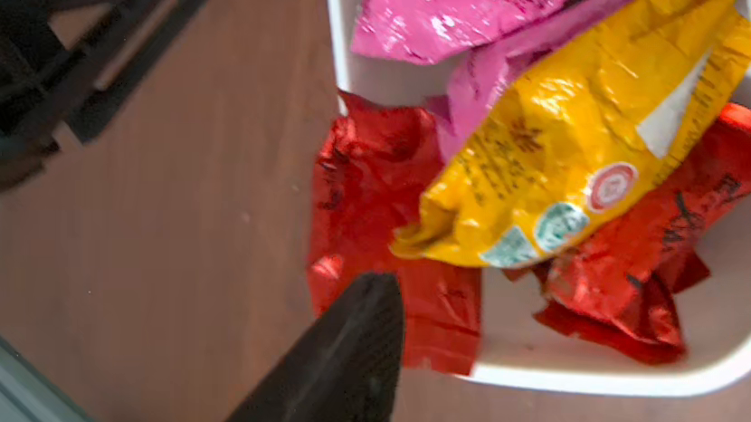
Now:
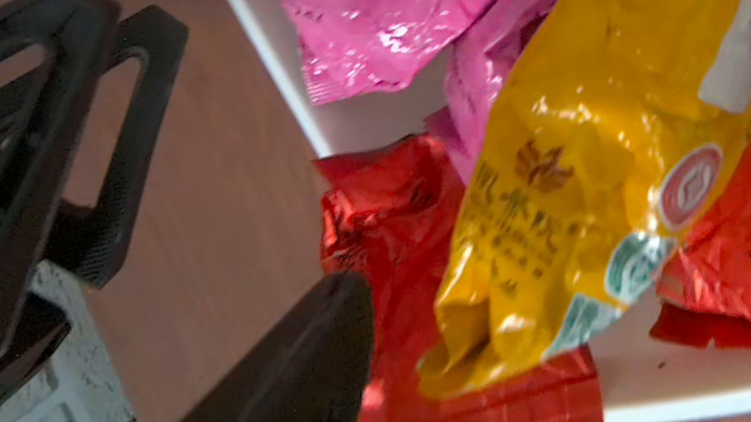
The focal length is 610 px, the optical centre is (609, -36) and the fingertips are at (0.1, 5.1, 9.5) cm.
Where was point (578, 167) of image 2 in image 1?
[547, 145]
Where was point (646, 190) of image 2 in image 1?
[584, 174]
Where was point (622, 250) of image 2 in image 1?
[553, 209]
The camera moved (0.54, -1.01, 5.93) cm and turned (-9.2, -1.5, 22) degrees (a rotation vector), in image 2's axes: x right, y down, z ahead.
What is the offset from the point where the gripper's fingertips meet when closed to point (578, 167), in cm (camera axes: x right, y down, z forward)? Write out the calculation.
Match in image 1: (547, 145)
Lens distortion: small
Without the rotation = (547, 145) rotated by (9.2, 1.5, -22) degrees = (616, 51)
Shift in y = 51 - 167 = -116 px
Pixels from centre = 51 - (-36) = 87 px
Depth = (focal length · move down - pixels from centre · move ahead) / shift = (610 · (-1.01) - 87 · 5.93) / (-116) = (-616.1 - 515.91) / (-116) = -1132.01 / (-116) = 9.8 cm
Right of the camera ≈ -0.5 cm
Down from the camera ≈ 3.0 cm
From the fingertips = (right, down, depth) - fingertips = (-0.5, 3.0, 9.8) - (0.1, 5.1, 9.5) = (-0.6, -2.1, 0.3) cm
Would the fingertips close on that exact spot? maybe
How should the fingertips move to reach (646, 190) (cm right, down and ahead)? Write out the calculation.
Match in image 1: (584, 174)
Lens distortion: small
Without the rotation = (584, 174) rotated by (9.2, 1.5, -22) degrees = (659, 63)
Shift in y = 63 - 190 = -127 px
Pixels from centre = 63 - (-36) = 99 px
Depth = (focal length · move down - pixels from centre · move ahead) / shift = (610 · (-1.01) - 99 · 5.93) / (-127) = (-616.1 - 587.07) / (-127) = -1203.17 / (-127) = 9.5 cm
Right of the camera ≈ 0.6 cm
Down from the camera ≈ 3.3 cm
From the fingertips = (right, down, depth) - fingertips = (0.6, 3.3, 9.5) - (0.1, 5.1, 9.5) = (0.5, -1.8, 0.0) cm
Would the fingertips close on that exact spot? maybe
